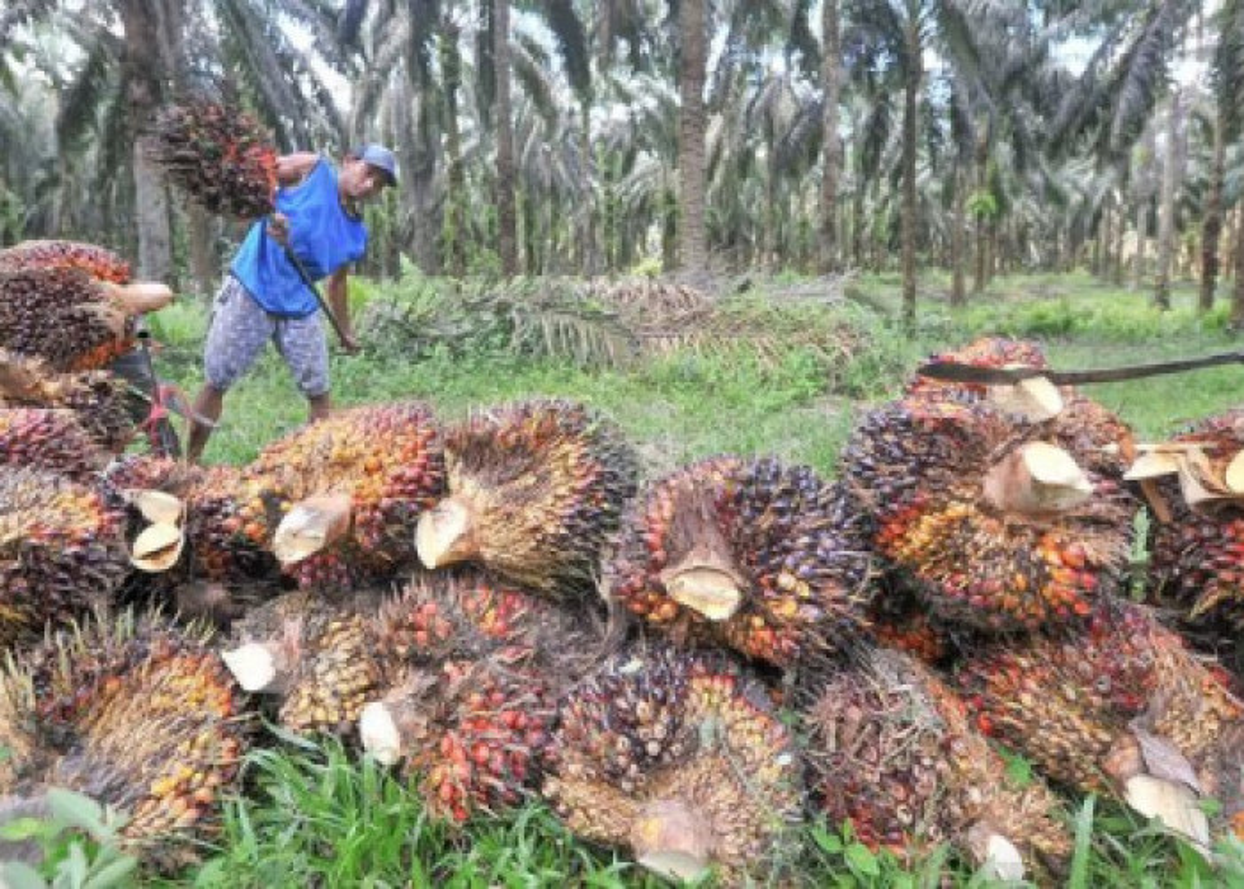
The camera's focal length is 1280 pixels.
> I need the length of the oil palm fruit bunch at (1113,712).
Around 0.52 meters.
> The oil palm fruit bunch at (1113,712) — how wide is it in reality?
Around 0.33 meters.
